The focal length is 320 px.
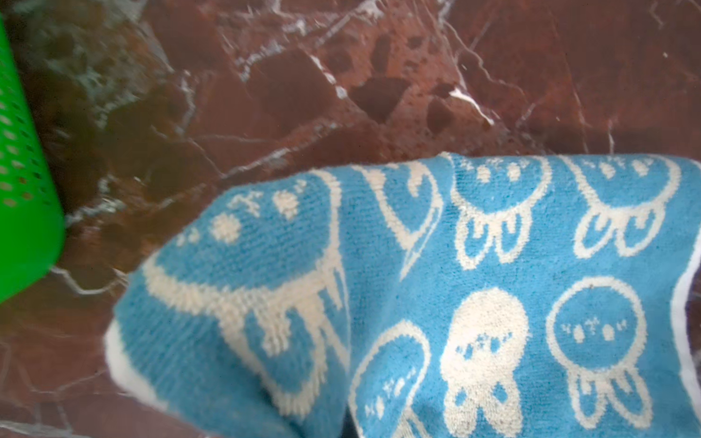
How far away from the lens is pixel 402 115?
0.578 feet

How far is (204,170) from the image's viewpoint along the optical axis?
17.4 centimetres

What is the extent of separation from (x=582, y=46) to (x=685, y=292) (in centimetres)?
12.2

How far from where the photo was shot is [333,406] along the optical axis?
0.234 feet

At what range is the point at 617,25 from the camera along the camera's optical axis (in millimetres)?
177

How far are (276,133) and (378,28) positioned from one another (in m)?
0.076

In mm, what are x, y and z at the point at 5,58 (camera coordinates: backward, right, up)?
(-151, -189, 82)

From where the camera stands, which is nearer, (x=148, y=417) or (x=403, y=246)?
(x=403, y=246)

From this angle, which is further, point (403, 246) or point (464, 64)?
point (464, 64)

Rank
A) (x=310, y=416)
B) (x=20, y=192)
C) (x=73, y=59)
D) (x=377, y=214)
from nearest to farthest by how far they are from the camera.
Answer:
(x=310, y=416)
(x=377, y=214)
(x=20, y=192)
(x=73, y=59)

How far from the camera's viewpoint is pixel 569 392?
0.541ft

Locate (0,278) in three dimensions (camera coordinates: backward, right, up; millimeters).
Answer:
(-127, -160, -25)

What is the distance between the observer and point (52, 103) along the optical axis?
168mm

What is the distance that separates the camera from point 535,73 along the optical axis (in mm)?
177

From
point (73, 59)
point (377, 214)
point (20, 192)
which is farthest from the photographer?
point (73, 59)

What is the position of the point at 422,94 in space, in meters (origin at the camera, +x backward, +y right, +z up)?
(-0.176, 0.038, 0.063)

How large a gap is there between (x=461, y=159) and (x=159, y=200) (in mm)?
162

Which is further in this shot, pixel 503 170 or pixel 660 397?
pixel 660 397

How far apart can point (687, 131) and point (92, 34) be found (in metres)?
0.323

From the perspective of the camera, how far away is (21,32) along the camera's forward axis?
0.164 m

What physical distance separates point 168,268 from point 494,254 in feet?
0.438

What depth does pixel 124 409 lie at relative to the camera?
18.4cm
